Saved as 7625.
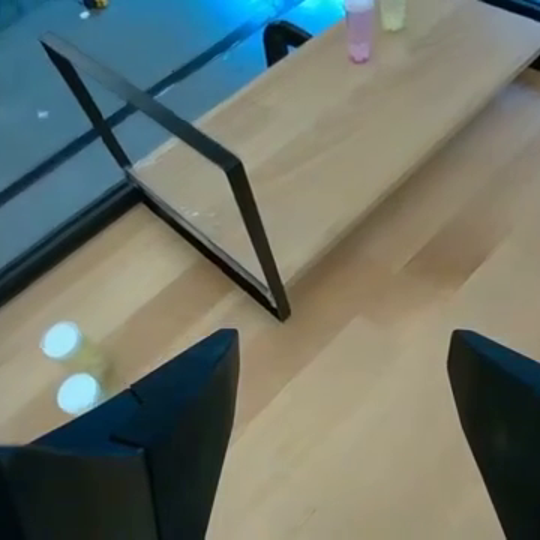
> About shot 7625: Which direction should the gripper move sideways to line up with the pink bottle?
right
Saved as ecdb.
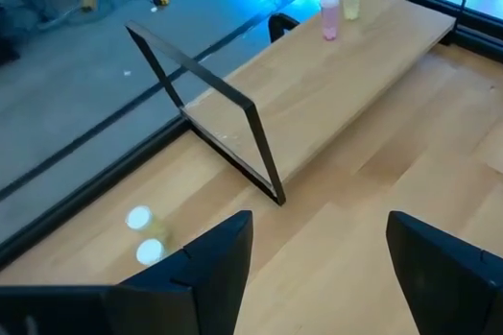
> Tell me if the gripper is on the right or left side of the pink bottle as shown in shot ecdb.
left
